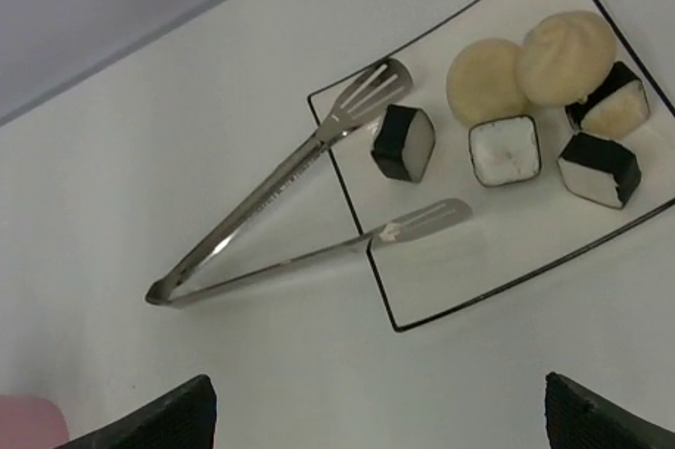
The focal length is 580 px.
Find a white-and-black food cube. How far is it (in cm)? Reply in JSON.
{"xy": [600, 172], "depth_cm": 33.0}
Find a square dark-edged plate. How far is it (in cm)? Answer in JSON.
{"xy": [531, 225], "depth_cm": 38.1}
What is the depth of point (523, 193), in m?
0.387
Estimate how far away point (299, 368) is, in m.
0.421
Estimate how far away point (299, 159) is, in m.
0.459
